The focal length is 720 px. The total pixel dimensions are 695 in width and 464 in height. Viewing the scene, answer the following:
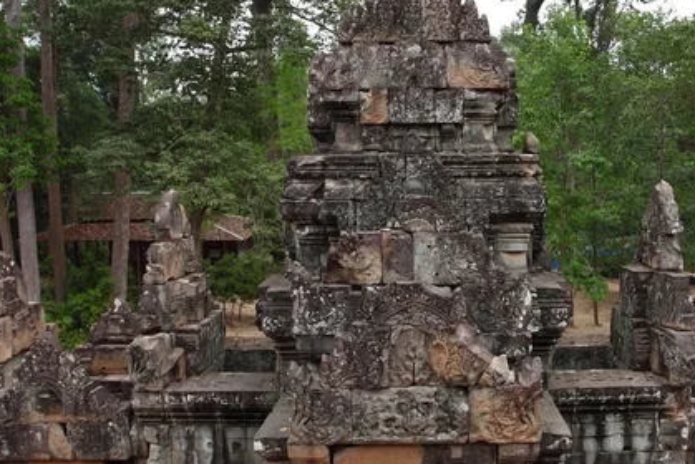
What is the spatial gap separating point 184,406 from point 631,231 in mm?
16446

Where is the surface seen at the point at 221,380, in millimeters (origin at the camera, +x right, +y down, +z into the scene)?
(-1297, 1539, 7510)

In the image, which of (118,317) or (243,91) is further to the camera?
(243,91)

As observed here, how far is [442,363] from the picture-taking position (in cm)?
494

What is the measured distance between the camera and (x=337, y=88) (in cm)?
704

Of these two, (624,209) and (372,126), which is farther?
(624,209)

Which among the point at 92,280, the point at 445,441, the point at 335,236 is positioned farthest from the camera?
the point at 92,280

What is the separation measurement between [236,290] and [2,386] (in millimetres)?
12748

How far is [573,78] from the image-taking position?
18.7m

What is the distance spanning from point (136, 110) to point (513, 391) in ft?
56.2

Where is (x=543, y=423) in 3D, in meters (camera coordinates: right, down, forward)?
(1.50, 1.47, 5.37)

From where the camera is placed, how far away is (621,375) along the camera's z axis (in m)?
7.00

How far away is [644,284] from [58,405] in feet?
20.3

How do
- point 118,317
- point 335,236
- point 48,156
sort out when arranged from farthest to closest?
point 48,156 → point 118,317 → point 335,236

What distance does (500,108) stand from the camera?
279 inches

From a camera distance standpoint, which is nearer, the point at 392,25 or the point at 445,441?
the point at 445,441

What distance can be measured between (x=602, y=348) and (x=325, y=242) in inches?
163

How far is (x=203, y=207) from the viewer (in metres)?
18.4

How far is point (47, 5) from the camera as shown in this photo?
19757 millimetres

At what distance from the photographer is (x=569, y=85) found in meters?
18.9

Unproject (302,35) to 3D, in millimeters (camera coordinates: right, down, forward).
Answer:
(-1119, -5009, 18682)

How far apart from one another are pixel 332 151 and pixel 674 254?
379 cm

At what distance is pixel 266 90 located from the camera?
2032 cm
